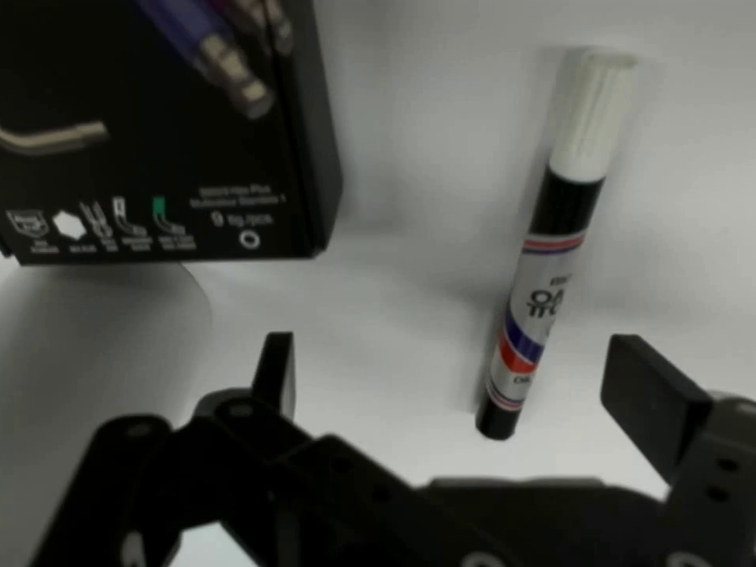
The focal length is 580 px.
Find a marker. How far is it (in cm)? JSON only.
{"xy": [595, 105], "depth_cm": 14.2}
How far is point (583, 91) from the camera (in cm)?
14.1
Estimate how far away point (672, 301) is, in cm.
18.4
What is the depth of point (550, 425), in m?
0.235
